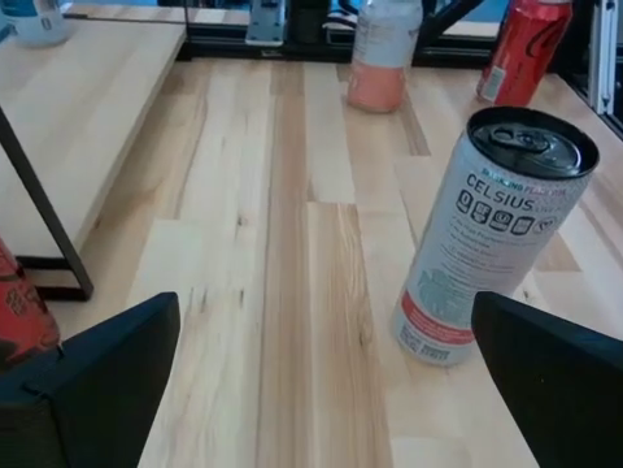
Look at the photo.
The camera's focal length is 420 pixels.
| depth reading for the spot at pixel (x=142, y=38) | 51.4 centimetres |
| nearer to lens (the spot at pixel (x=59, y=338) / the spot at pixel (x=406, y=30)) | The spot at pixel (x=59, y=338) |
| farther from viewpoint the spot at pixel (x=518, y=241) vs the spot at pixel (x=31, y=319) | The spot at pixel (x=31, y=319) |
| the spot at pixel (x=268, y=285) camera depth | 32.5 centimetres |
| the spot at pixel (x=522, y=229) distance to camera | 19.4 centimetres |
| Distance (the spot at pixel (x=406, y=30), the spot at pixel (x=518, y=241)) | 35.1 centimetres |
